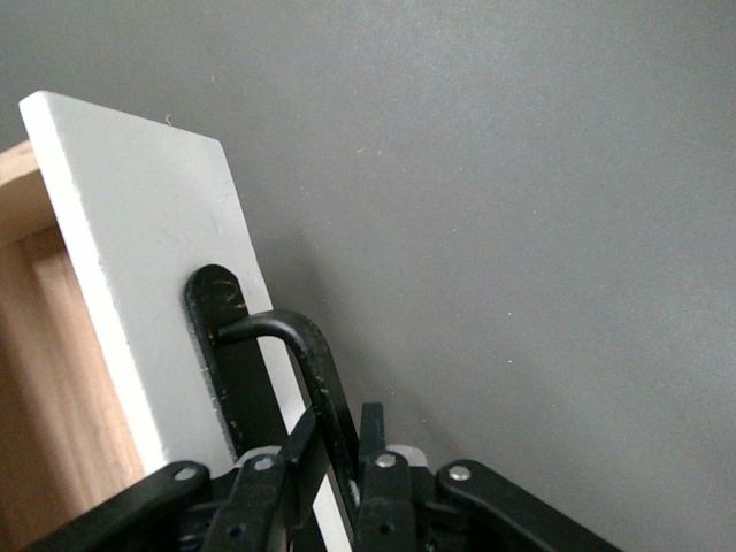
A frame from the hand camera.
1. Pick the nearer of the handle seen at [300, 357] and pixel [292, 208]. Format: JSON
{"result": "handle seen at [300, 357]"}
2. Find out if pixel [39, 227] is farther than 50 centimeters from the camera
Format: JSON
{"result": false}
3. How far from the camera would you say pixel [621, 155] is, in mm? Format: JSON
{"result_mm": 266}
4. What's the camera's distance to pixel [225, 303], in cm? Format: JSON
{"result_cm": 16.0}
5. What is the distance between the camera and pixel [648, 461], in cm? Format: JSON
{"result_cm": 28.4}
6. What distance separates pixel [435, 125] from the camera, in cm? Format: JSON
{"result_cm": 28.8}
